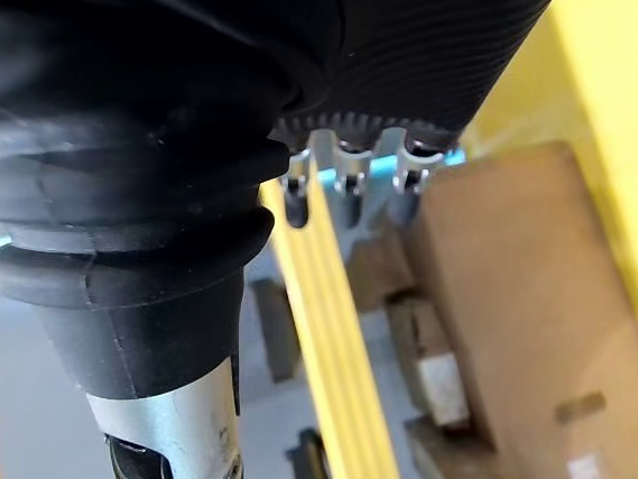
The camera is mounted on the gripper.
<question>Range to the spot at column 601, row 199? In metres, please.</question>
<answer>Approx. 0.503 metres.</answer>
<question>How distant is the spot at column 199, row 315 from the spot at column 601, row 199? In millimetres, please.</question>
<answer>Approx. 613 millimetres.</answer>
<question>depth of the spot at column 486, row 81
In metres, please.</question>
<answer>Approx. 0.087 metres.</answer>
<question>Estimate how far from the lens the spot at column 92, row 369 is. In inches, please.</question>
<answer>Approx. 2.3 inches.</answer>
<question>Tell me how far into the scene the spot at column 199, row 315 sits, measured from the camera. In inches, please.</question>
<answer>Approx. 2.4 inches.</answer>
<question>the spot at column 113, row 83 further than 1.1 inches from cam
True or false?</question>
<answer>True.</answer>
